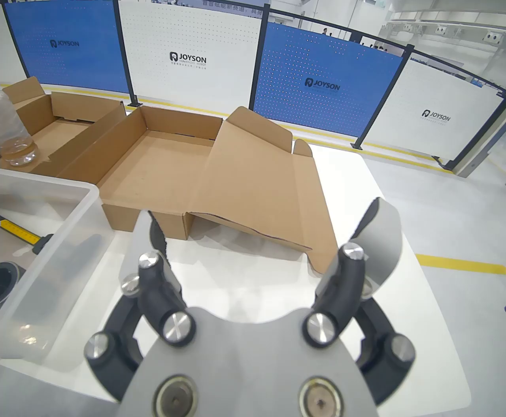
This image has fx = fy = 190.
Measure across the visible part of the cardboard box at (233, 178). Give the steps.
True size ~ 48.4 cm
Edges: (87, 148), (324, 198)
Apparent size = sqrt((324 - 87)**2 + (198 - 148)**2) = 242 px
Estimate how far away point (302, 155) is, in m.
0.529
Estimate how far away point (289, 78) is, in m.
2.033
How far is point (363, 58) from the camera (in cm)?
181.0
